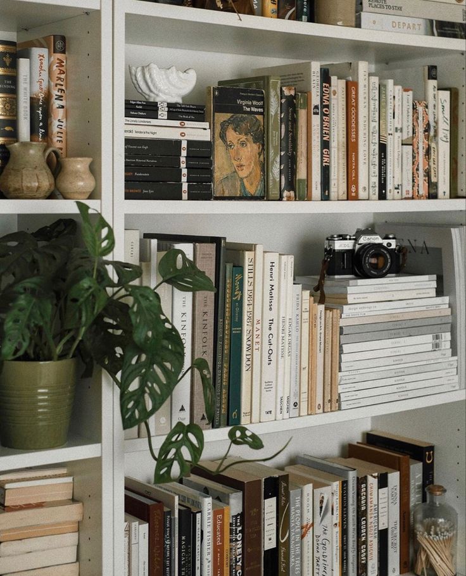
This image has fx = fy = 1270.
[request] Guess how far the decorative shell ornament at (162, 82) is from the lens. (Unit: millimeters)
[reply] It's 2114 millimeters away.
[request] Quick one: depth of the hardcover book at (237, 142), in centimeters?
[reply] Around 219.9 centimeters.
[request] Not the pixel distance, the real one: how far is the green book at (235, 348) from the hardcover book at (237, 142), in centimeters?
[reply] The distance is about 35.6 centimeters.
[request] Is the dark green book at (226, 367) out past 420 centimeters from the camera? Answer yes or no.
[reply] No.
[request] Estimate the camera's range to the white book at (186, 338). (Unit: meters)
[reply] I'd say 2.136 meters.
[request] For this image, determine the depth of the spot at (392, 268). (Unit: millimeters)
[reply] The camera is 2510 millimeters from the spot at (392, 268).
